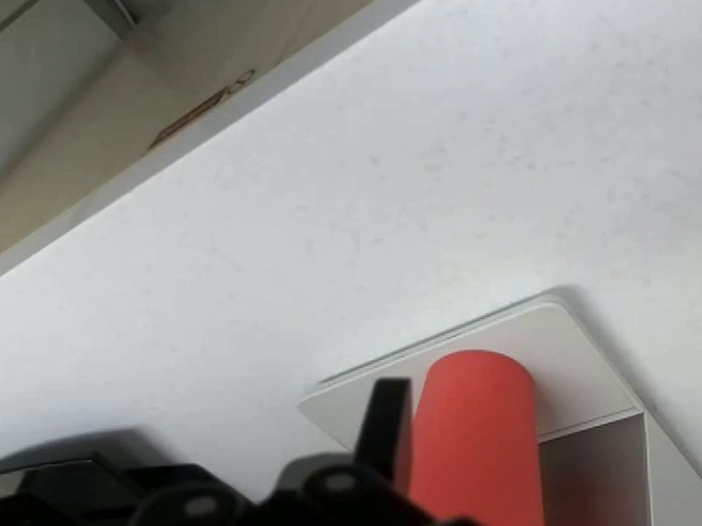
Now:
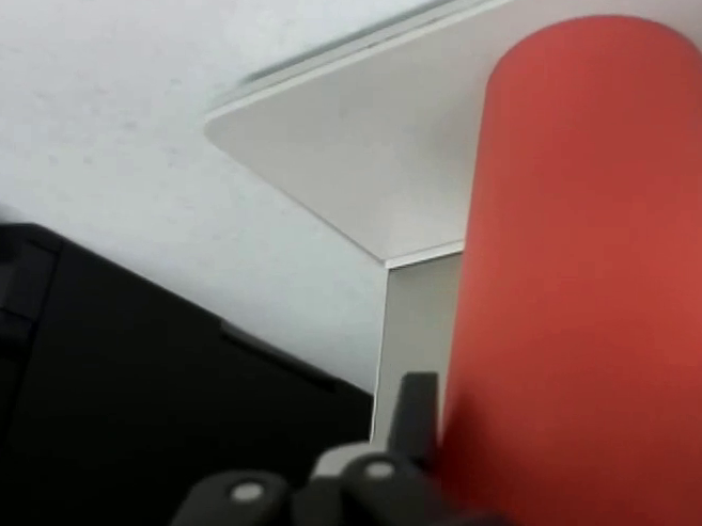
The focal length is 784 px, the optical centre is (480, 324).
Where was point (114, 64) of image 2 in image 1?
[258, 375]
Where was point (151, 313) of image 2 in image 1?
hidden
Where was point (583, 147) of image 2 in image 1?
[454, 409]
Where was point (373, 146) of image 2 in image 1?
hidden
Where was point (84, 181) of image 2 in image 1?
[229, 438]
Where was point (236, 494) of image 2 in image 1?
on the gripper
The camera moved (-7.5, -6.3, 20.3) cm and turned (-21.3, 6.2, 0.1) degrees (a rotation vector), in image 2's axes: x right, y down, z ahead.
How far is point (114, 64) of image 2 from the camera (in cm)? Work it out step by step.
In image 1: (258, 375)
Lens distortion: small
With the camera's turn undone = (258, 375) rotated by (21.3, -6.2, -0.1) degrees = (149, 72)
Parallax in x = 149 − 114 = 35 px
Pixels from centre = 149 − 480 = -331 px
Depth = (focal length × move right − pixels from centre × move ahead) ÷ parallax = (784 × (-7.5) − (-331) × 20.3) ÷ 35 = (-5880 − (-6719.3)) ÷ 35 = 839.3 ÷ 35 = 24.0 cm
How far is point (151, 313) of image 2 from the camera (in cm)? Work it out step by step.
In image 1: hidden, so can't triangulate
Depth ≈ 37.3 cm
